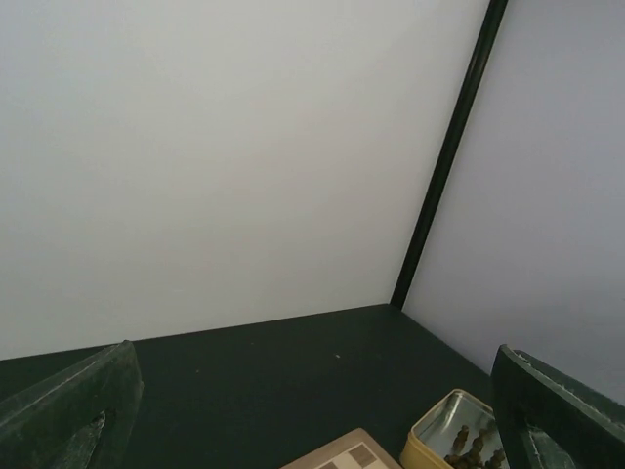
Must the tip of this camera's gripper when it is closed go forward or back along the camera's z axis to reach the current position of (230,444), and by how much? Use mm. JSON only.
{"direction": "forward", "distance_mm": 436}

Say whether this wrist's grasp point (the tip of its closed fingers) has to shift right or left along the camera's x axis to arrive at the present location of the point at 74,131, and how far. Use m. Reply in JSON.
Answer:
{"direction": "left", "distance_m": 0.342}

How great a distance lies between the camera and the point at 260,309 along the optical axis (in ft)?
2.80

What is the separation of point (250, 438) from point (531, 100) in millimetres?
858

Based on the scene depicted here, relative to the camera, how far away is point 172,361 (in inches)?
25.88

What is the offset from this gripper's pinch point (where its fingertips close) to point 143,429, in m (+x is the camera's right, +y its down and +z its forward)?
(-0.235, 0.230, 0.423)

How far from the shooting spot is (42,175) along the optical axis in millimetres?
539

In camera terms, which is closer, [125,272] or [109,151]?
[109,151]

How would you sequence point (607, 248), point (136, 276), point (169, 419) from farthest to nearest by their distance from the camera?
1. point (607, 248)
2. point (136, 276)
3. point (169, 419)

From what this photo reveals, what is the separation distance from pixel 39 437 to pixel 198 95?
62.5 cm

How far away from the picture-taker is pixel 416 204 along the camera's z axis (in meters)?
1.01

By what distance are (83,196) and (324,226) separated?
0.47 metres

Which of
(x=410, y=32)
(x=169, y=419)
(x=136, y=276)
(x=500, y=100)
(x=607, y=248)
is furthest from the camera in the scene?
(x=500, y=100)

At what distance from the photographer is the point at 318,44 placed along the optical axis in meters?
0.69

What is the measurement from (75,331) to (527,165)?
949mm

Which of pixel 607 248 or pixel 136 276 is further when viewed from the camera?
pixel 607 248

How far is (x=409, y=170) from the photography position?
0.95 meters

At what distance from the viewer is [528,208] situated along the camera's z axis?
83.0 cm

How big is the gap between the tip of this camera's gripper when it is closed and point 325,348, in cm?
73.3

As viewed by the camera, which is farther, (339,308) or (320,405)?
(339,308)

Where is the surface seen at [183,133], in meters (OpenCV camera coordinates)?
(-0.214, -0.169, 0.622)

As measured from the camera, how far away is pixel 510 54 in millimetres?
858

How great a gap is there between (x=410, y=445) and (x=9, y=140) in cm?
69.7

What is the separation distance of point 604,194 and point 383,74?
1.598 feet

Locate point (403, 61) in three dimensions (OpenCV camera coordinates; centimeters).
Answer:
(19.0, -37.3, 80.8)

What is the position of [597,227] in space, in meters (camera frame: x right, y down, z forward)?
(0.544, -0.019, 0.728)

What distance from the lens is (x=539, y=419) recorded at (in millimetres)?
76
